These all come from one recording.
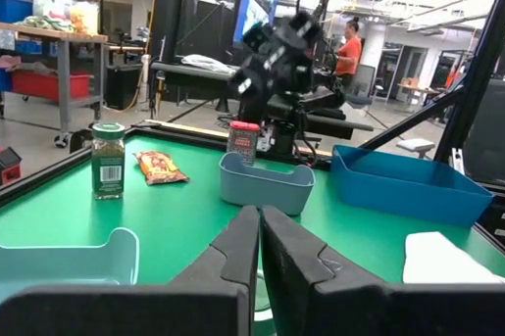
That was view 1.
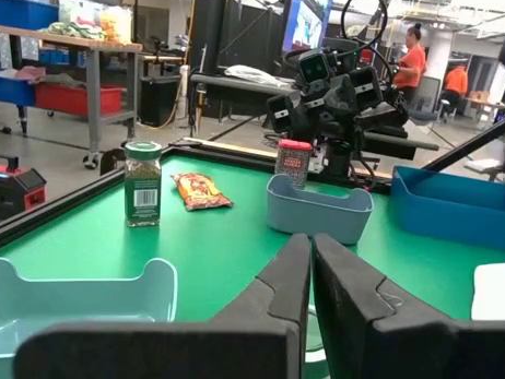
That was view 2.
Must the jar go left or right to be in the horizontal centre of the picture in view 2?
Right
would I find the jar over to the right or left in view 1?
Left
